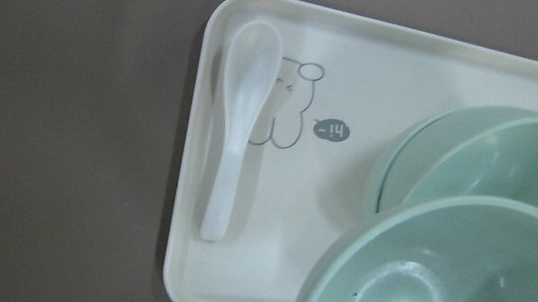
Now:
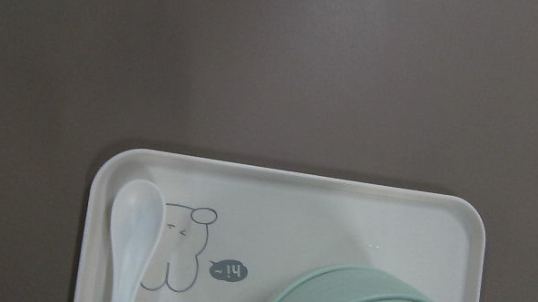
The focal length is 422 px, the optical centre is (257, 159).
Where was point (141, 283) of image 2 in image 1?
[251, 133]
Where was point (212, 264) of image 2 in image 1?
[316, 122]
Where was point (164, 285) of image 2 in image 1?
[269, 140]
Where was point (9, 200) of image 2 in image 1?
[117, 40]
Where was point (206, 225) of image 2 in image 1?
[313, 81]
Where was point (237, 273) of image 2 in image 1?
[339, 133]
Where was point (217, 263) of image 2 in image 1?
[320, 122]
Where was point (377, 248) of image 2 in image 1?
hidden
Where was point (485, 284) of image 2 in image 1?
out of view
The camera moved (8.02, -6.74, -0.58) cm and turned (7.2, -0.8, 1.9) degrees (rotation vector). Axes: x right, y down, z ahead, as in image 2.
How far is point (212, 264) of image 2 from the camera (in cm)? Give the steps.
In image 1: (316, 122)
Lens distortion: small
Corrected for the turn = (316, 122) rotated by (-7.2, 0.8, -1.9) degrees = (321, 173)
Disparity in x = 321 - 212 = 109 px
Pixels from centre = 321 - 257 = 64 px
Depth = (focal length * move right - pixels from centre * move ahead) / disparity = (422 * 8.02 - 64 * (-0.58)) / 109 = (3384.44 - (-37.12)) / 109 = 3421.56 / 109 = 31.4 cm
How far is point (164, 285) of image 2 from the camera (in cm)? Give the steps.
In image 1: (269, 140)
Lens distortion: small
Corrected for the turn = (269, 140) rotated by (-7.2, 0.8, -1.9) degrees = (275, 193)
Disparity in x = 275 - 164 = 111 px
Pixels from centre = 275 - 257 = 18 px
Depth = (focal length * move right - pixels from centre * move ahead) / disparity = (422 * 8.02 - 18 * (-0.58)) / 111 = (3384.44 - (-10.44)) / 111 = 3394.88 / 111 = 30.6 cm
